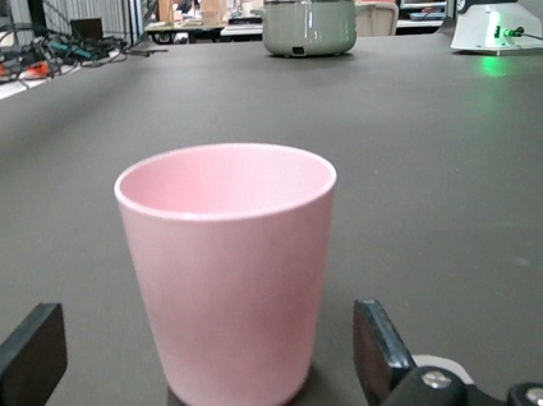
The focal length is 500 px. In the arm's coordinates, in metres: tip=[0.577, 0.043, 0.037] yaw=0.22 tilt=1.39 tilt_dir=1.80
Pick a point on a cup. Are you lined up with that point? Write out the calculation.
Cup: pixel (228, 273)
Spot straight below the gripper: (218, 392)
Offset right in the picture ≈ 0.007 m
Offset up in the picture ≈ -0.014 m, ignoring height (the point only appears above the landing spot because of the viewpoint)
Picture right, in the arm's axes = (cos(yaw), sin(yaw)) = (cos(0.22), sin(0.22)) = (0.976, 0.218)
Picture up, in the arm's axes = (-sin(yaw), cos(yaw)) = (-0.218, 0.976)
Move = offset right × picture right + offset up × picture up = 0.007 × (0.976, 0.218) + (-0.014) × (-0.218, 0.976) = (0.010, -0.012) m
New position = tip + move = (0.577, 0.043) + (0.010, -0.012) = (0.587, 0.031) m
Length of the move = √(0.010² + (-0.012)²) = 0.016 m
Lined up (within 0.02 m)? 0.016 < 0.02, so yes
